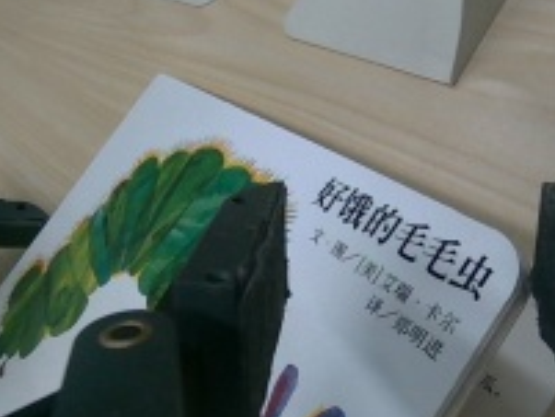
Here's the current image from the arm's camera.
camera proximity the book at 175,230 vs point 390,277 ... Point 390,277.
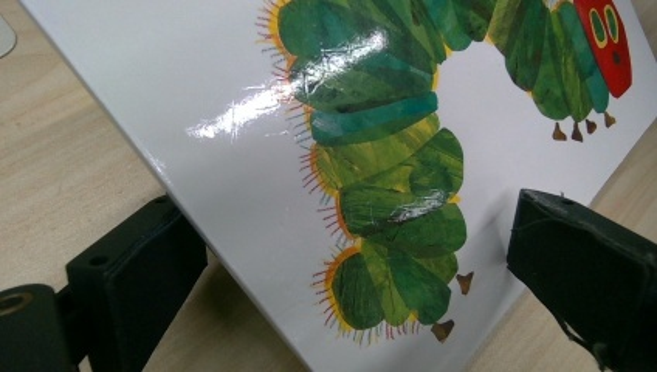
camera proximity the book at 234,117 vs point 626,216 ... The book at 234,117.
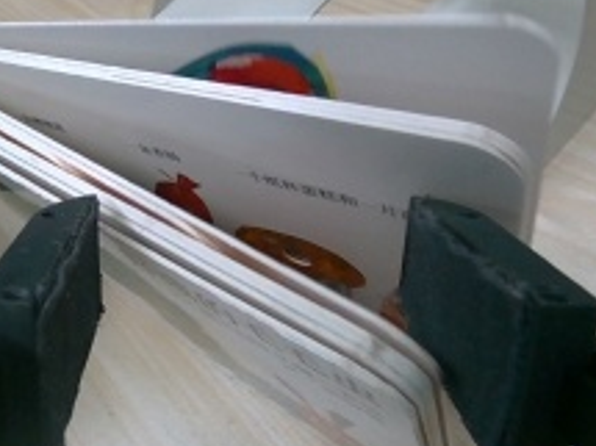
camera proximity point 566,117 vs point 547,353 ... Point 547,353.
